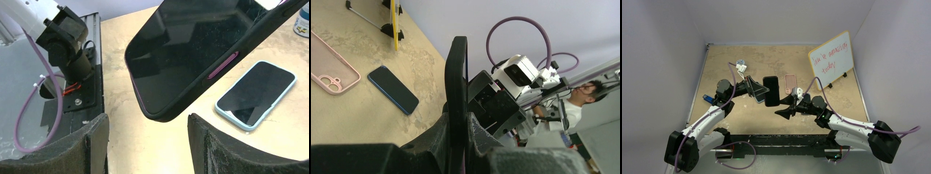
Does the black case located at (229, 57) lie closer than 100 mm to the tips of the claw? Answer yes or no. yes
